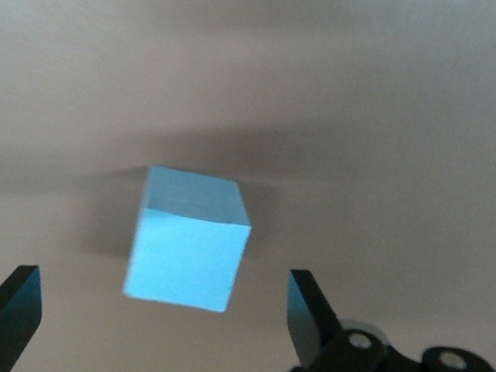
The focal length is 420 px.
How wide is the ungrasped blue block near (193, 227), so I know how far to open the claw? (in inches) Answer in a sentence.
Measured across, the ungrasped blue block near (193, 227) comes to 2.4 inches.
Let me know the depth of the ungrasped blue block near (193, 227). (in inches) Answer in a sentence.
The distance between the lens and the ungrasped blue block near (193, 227) is 9.0 inches.
